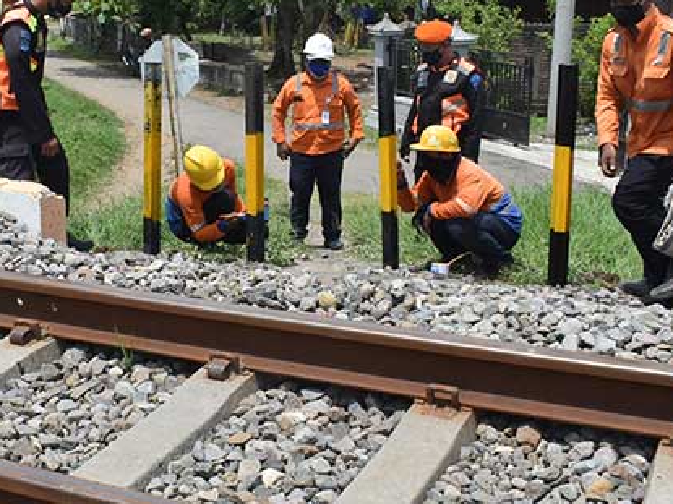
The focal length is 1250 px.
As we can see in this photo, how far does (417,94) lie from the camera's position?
9728 mm

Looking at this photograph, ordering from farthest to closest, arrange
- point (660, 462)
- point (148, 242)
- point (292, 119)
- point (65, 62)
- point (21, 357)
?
point (65, 62), point (292, 119), point (148, 242), point (21, 357), point (660, 462)

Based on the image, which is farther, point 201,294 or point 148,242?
point 148,242

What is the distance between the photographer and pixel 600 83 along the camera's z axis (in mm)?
7302

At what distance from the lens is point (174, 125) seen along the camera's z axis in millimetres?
11478

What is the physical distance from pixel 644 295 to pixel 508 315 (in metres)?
1.66

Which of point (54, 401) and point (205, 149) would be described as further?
point (205, 149)

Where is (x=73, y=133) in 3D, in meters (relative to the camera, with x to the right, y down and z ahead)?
(-3.62, -1.63, 17.12)

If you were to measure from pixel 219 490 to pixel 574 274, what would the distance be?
416cm

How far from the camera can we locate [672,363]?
482 cm

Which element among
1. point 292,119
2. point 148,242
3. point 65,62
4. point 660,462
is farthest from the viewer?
point 65,62

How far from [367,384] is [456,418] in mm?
412

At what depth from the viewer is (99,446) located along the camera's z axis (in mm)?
4511

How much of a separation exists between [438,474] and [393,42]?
13667 mm

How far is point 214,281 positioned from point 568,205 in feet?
7.34

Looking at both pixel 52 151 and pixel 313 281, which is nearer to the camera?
pixel 313 281

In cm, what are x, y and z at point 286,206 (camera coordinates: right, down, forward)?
(-48, -43, 1187)

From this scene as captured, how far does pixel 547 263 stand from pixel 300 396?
3.45 m

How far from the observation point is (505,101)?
2059 cm

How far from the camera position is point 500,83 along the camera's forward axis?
20869 mm

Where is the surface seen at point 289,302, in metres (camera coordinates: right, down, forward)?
(-0.22, 0.23, 5.79)

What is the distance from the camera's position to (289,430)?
179 inches

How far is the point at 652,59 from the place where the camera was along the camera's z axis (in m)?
6.75
